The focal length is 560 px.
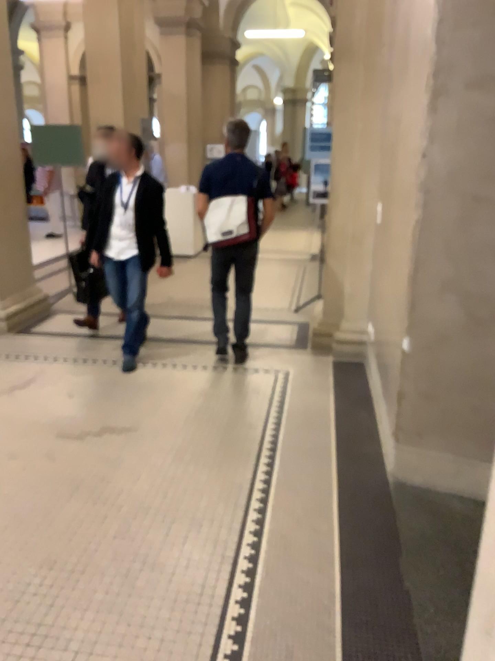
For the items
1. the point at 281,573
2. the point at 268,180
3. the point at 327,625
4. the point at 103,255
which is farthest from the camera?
the point at 103,255

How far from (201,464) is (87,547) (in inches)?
30.6

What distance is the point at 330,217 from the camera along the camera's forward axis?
15.0 ft

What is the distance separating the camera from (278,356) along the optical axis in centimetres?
453

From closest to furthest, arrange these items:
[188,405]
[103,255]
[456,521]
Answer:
[456,521], [188,405], [103,255]

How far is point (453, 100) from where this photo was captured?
88.8 inches

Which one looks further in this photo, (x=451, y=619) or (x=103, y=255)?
(x=103, y=255)

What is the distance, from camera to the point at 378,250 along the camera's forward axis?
394 centimetres

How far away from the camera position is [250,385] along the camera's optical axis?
3.96m

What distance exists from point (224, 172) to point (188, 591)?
2.77 m

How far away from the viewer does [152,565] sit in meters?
2.20

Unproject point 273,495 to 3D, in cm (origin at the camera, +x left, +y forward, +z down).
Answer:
(-12, 267, 80)

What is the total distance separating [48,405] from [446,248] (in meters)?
2.60

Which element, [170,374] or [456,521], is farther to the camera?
[170,374]

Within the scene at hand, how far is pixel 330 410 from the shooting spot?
357cm

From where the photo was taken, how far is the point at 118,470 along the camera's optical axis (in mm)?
2863

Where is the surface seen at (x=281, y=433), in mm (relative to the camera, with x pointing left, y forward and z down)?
(-191, 3270, 618)

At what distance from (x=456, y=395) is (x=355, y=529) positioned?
765mm

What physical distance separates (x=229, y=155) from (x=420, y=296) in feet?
6.76

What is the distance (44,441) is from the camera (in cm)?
314

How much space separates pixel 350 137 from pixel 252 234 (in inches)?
42.2

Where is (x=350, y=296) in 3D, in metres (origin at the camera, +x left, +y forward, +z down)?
(-0.83, 4.50, -0.26)

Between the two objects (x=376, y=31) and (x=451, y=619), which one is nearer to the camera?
(x=451, y=619)
